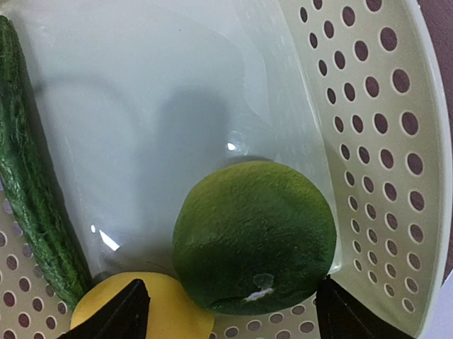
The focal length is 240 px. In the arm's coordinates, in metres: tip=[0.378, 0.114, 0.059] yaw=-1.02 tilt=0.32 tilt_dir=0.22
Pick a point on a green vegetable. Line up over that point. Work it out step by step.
Green vegetable: at (255, 233)
Where the gripper would land: (233, 296)
Offset right in the image ≈ 0.007 m
Offset up in the image ≈ 0.033 m
Image right, in the arm's axes = (cos(yaw), sin(yaw)) = (cos(-1.02), sin(-1.02)) = (0.523, -0.852)
Image up, in the arm's axes = (-sin(yaw), cos(yaw)) = (0.852, 0.523)
Move = offset right · image right + offset up · image up = 0.007 · (0.523, -0.852) + 0.033 · (0.852, 0.523) = (0.032, 0.011) m
New position = tip + move = (0.378, 0.114) + (0.032, 0.011) = (0.410, 0.125) m
Distance to move = √(0.032² + 0.011²) = 0.034 m
Lined up before the move (within 0.02 m)? 0.034 ≥ 0.02, so no
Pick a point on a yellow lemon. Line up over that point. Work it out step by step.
Yellow lemon: at (175, 318)
Where the gripper would land: (233, 296)
Offset right in the image ≈ -0.027 m
Offset up in the image ≈ -0.014 m
Image right, in the arm's axes = (cos(yaw), sin(yaw)) = (cos(-1.02), sin(-1.02)) = (0.523, -0.852)
Image up, in the arm's axes = (-sin(yaw), cos(yaw)) = (0.852, 0.523)
Move = offset right · image right + offset up · image up = -0.027 · (0.523, -0.852) + (-0.014) · (0.852, 0.523) = (-0.026, 0.016) m
New position = tip + move = (0.378, 0.114) + (-0.026, 0.016) = (0.352, 0.130) m
Distance to move = √((-0.026)² + 0.016²) = 0.031 m
Lined up before the move (within 0.02 m)? 0.031 ≥ 0.02, so no
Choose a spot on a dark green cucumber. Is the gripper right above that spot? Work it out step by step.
Dark green cucumber: at (25, 176)
Where the gripper would land: (233, 296)
Offset right in the image ≈ -0.107 m
Offset up in the image ≈ 0.052 m
Image right, in the arm's axes = (cos(yaw), sin(yaw)) = (cos(-1.02), sin(-1.02)) = (0.523, -0.852)
Image up, in the arm's axes = (-sin(yaw), cos(yaw)) = (0.852, 0.523)
Move = offset right · image right + offset up · image up = -0.107 · (0.523, -0.852) + 0.052 · (0.852, 0.523) = (-0.012, 0.118) m
New position = tip + move = (0.378, 0.114) + (-0.012, 0.118) = (0.366, 0.232) m
Distance to move = √((-0.012)² + 0.118²) = 0.119 m
Lined up (within 0.02 m)? 0.119 ≥ 0.02, so no
